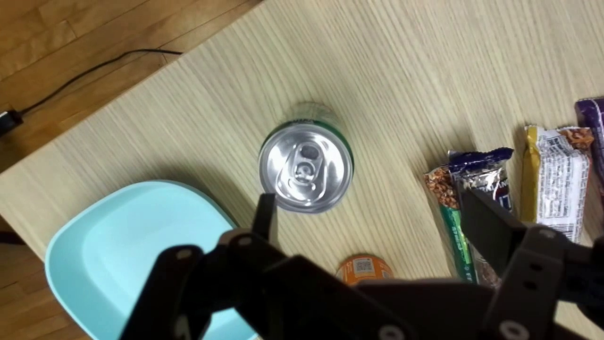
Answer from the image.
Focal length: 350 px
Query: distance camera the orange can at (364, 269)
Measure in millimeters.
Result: ~305 mm
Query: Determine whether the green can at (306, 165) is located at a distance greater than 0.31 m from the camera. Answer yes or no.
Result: no
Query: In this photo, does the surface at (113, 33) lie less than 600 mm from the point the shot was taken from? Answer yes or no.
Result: no
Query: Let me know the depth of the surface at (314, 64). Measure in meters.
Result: ~0.275 m
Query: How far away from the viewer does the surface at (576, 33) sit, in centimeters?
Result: ~26.1 cm
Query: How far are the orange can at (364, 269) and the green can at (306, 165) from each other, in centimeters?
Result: ~15.2 cm
